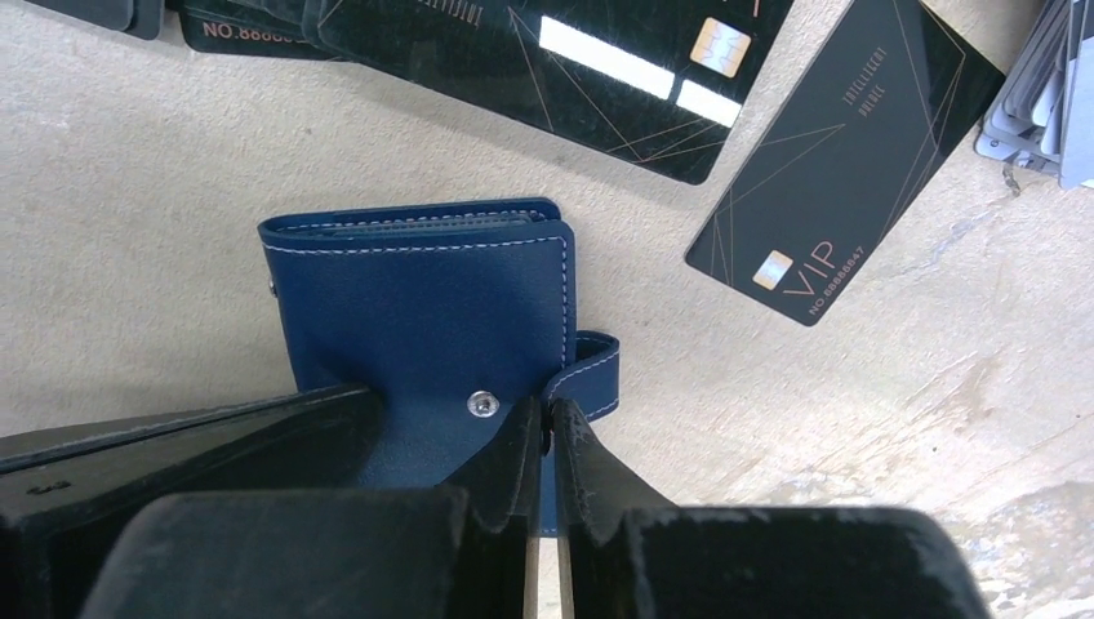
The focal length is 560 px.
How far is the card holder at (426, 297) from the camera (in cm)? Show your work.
Physical size ~ 7.8 cm
Edges: (291, 366), (575, 294)
Size in pixels = sqrt((575 - 291)**2 + (366 - 294)**2) = 293 px
Depth = focal length * physical size / size in pixels = 560 * 7.8 / 293 = 14.9 cm
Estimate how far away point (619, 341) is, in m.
0.17
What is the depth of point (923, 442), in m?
0.21
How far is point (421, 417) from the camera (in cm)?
15.8
